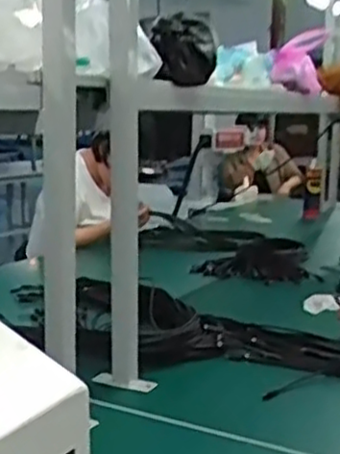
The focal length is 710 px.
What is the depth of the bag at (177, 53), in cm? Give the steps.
Edge pixels: (152, 45), (217, 45)
Real size ~ 11.0 cm
Size in the image = 217 - 152 = 65 px
Distance = focal length * real size / size in the image = 710 * 11.0 / 65 = 120.2 cm
